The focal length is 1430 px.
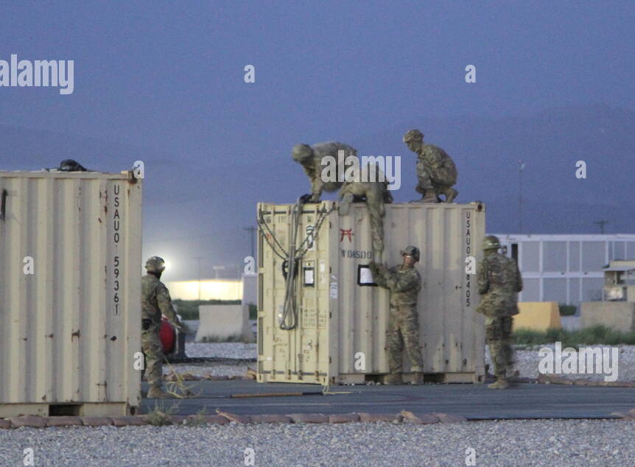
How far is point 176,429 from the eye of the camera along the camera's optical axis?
1392 cm

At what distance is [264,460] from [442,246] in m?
9.52

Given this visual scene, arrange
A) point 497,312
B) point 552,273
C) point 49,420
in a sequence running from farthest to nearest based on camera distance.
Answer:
point 552,273
point 497,312
point 49,420

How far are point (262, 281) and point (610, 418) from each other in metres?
7.68

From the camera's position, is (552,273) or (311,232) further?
(552,273)

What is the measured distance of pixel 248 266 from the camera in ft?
100

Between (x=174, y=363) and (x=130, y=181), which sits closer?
(x=130, y=181)

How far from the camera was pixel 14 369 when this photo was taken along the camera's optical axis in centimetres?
1446

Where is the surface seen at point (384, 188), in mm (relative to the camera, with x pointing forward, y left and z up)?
(20456, -954, 637)

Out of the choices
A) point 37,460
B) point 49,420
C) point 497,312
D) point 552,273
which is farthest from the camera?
point 552,273

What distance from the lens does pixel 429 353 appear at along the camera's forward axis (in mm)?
20718

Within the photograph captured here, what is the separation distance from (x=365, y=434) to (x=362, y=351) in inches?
270

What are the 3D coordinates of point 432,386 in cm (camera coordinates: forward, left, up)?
(2027, -163, -216)

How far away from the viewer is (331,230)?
2016cm

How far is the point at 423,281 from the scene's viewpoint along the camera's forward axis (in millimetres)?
20669

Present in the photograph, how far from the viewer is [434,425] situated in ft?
46.5

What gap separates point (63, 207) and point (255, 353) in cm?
1913

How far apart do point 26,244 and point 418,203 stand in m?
7.58

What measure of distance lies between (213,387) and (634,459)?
947 centimetres

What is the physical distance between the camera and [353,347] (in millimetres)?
20249

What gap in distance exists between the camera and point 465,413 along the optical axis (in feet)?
50.4

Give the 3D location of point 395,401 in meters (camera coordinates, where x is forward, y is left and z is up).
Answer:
(17.21, -0.94, -2.01)

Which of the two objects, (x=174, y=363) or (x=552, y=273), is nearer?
(x=174, y=363)
